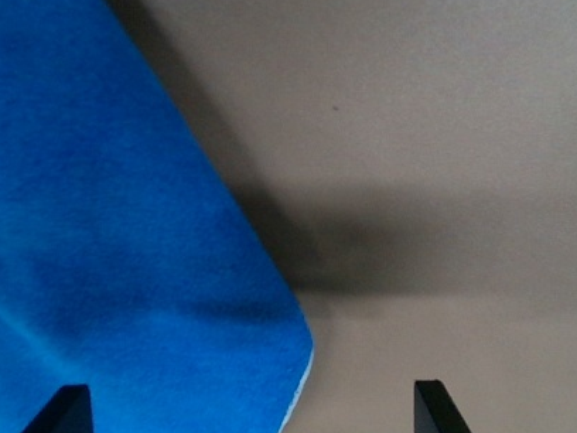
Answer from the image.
What is the Euclidean distance from the gripper fingertips to the blue cloth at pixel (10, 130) (inches)? approximately 4.0 in
